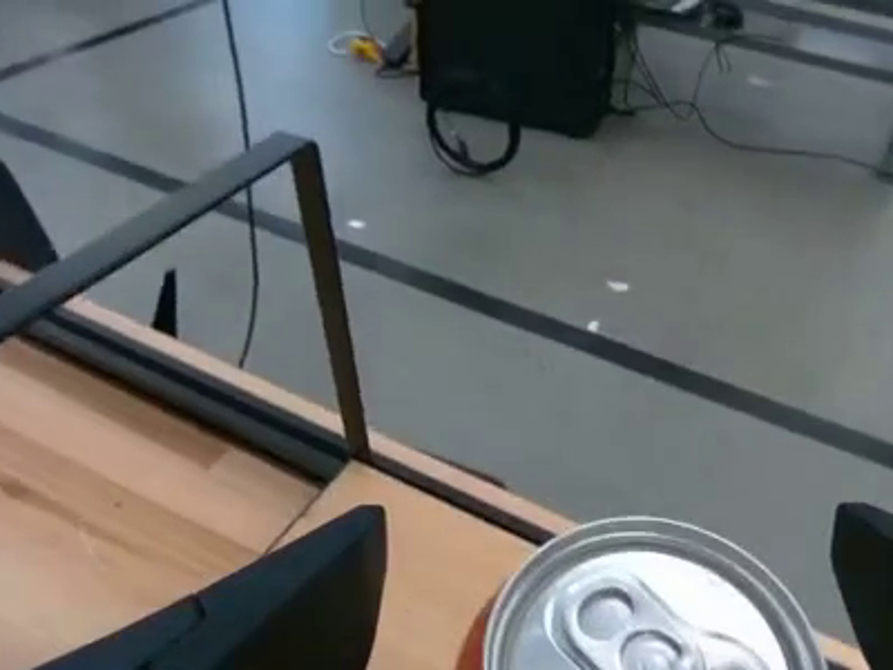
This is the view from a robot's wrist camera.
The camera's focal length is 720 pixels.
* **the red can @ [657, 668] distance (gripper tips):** 2.4 cm.
